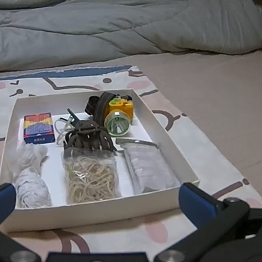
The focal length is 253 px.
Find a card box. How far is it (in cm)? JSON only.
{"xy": [39, 129], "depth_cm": 48.5}
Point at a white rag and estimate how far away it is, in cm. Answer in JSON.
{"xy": [32, 186], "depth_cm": 32.0}
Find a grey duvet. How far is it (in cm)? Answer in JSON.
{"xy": [77, 23], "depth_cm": 88.4}
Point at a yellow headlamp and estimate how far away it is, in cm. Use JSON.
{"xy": [118, 118], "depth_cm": 47.8}
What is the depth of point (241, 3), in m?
1.028
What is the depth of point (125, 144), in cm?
43.9
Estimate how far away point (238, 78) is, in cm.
78.3
